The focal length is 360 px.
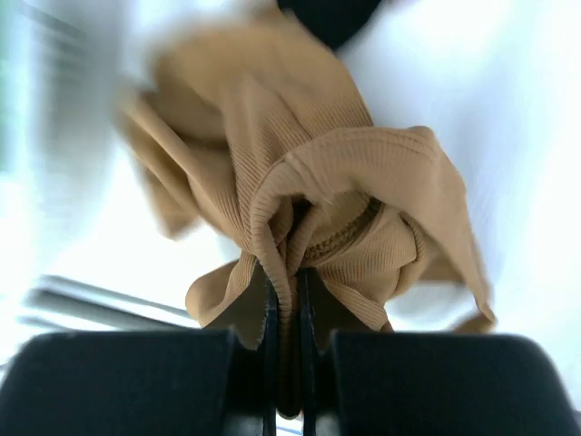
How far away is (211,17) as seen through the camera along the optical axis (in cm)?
23.8

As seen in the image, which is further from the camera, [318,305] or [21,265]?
[21,265]

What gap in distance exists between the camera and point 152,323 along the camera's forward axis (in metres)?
0.313

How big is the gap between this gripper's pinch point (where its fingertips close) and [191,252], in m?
0.163

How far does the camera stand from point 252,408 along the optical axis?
2.40 inches

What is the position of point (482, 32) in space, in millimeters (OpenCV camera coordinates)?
(124, -125, 231)

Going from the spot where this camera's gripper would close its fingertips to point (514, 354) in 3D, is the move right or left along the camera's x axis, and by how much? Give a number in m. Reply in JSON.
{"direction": "right", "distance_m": 0.022}

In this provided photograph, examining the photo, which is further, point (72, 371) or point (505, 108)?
point (505, 108)

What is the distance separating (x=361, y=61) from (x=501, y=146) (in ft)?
0.381

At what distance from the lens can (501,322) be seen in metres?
0.290

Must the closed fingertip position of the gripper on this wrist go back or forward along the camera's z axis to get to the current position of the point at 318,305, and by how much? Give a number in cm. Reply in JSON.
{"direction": "back", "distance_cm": 5.5}

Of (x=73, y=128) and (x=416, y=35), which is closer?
(x=416, y=35)

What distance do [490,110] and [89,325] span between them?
14.61 inches

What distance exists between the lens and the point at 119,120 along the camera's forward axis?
0.861 feet

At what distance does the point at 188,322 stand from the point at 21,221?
16.1cm

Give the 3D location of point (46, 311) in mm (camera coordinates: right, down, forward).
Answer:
(-222, 80, 316)

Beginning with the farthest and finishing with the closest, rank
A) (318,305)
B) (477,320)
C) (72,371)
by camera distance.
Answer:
(477,320) > (318,305) > (72,371)

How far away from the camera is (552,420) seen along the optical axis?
0.029 metres

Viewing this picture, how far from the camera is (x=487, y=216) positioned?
0.265 m

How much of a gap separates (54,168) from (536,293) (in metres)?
0.372

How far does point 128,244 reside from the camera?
29.1 centimetres

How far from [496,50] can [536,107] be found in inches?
1.93

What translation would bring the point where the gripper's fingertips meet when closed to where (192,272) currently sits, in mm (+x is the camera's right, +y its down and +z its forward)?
(-82, 22, 146)

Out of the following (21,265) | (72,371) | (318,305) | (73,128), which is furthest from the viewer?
(73,128)

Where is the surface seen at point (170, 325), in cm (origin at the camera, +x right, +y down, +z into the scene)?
(-11.0, 9.2, 31.4)

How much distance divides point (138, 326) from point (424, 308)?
24.8 cm

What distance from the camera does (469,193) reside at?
262 mm
